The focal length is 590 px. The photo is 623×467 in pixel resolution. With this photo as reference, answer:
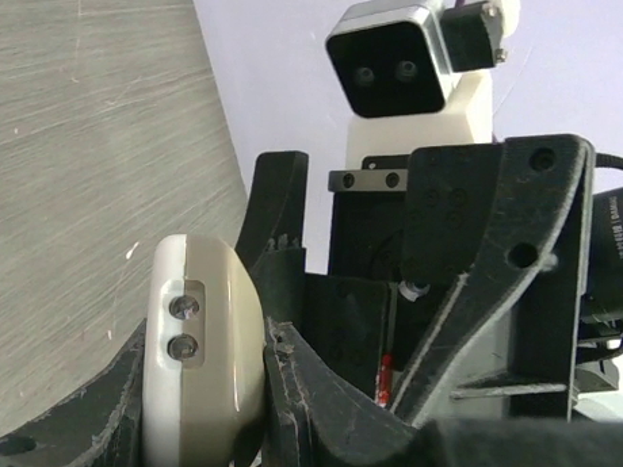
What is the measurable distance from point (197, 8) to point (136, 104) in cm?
22.4

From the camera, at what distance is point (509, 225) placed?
7.18 inches

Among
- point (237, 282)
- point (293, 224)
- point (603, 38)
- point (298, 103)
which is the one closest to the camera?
point (237, 282)

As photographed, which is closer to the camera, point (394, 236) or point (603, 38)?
point (394, 236)

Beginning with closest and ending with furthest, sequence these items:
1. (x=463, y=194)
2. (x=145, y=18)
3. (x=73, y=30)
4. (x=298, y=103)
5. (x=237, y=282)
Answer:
(x=237, y=282) < (x=463, y=194) < (x=73, y=30) < (x=145, y=18) < (x=298, y=103)

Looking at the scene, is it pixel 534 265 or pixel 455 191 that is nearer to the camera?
pixel 534 265

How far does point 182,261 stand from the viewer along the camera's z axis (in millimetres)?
108

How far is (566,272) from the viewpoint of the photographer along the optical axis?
188mm

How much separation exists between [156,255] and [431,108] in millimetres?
157

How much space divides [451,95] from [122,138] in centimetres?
41.4

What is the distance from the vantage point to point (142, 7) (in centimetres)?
63.7

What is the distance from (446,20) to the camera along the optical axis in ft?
0.729

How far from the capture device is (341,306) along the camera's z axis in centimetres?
23.4

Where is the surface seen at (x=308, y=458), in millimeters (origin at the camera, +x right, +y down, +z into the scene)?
(-1, 28, 72)

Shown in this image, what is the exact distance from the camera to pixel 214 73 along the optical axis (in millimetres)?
787

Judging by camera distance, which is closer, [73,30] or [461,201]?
[461,201]

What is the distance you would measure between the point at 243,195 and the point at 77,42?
339 millimetres

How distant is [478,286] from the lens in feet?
0.565

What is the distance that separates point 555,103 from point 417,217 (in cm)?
58.4

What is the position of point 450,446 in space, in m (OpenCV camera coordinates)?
(0.008, 0.013, 0.037)

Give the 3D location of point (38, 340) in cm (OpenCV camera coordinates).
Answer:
(-21.5, 8.4, 43.3)

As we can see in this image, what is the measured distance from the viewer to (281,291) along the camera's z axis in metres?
0.228

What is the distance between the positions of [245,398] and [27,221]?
0.404 meters
